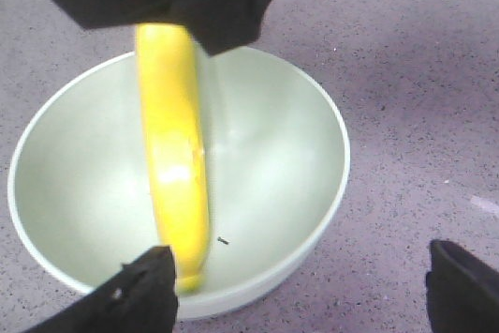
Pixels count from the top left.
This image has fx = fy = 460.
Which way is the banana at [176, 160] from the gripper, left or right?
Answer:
Going by the photo, left.
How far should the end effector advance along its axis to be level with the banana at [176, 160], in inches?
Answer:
Roughly 7.5 in.
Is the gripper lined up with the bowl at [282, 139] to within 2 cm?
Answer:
Nope
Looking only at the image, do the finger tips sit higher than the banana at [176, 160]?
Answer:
Nope.
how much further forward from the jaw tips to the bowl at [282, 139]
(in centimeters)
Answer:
23.6 cm ahead.
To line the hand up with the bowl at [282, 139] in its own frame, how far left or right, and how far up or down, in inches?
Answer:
It's 0.4 in left and 1.2 in down.
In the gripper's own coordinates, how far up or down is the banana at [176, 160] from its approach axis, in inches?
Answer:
Go 1.3 in down.
